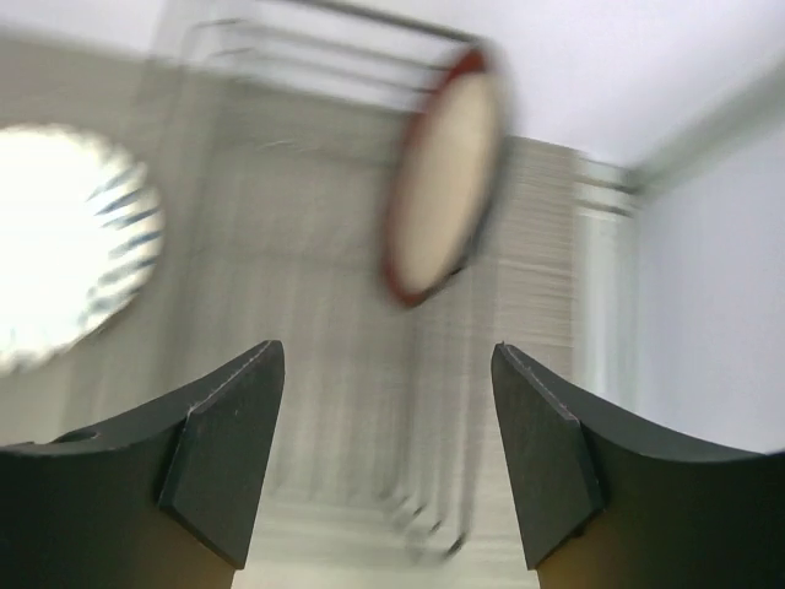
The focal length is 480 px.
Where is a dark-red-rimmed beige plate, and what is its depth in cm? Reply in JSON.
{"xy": [454, 158], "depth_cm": 34.4}
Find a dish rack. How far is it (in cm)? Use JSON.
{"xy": [290, 134], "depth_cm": 46.5}
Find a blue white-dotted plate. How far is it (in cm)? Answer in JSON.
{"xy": [80, 207], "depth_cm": 41.0}
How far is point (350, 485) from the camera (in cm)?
40.7
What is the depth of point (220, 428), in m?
0.096
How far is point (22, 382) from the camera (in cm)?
37.8
